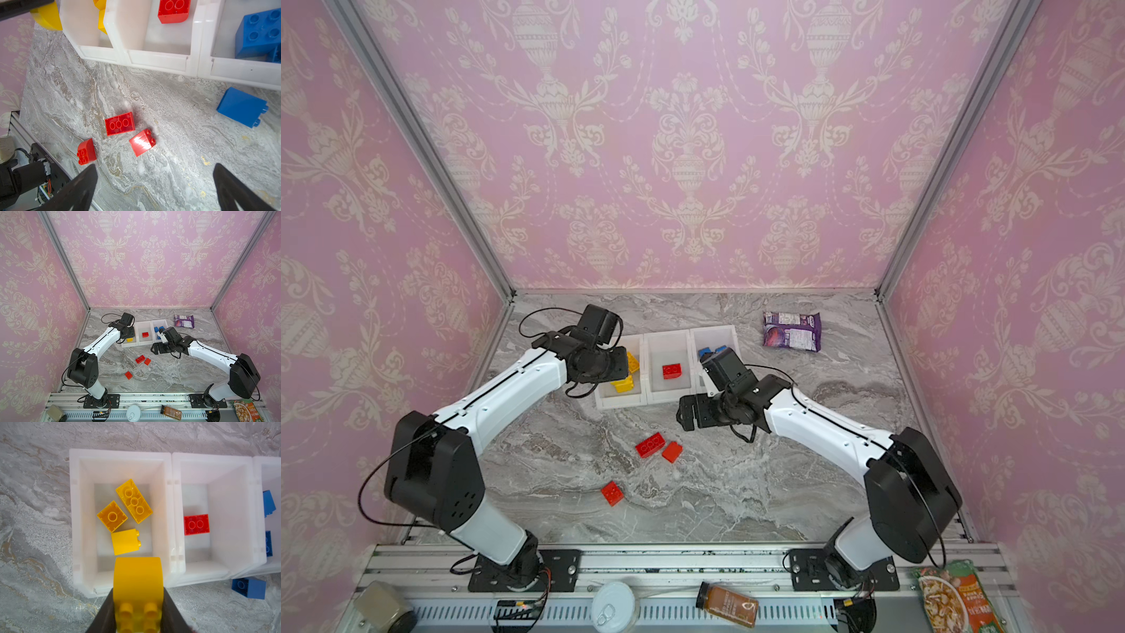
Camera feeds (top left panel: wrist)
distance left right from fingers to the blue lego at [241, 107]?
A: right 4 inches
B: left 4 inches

A

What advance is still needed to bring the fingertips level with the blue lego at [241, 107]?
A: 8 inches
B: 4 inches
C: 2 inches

C

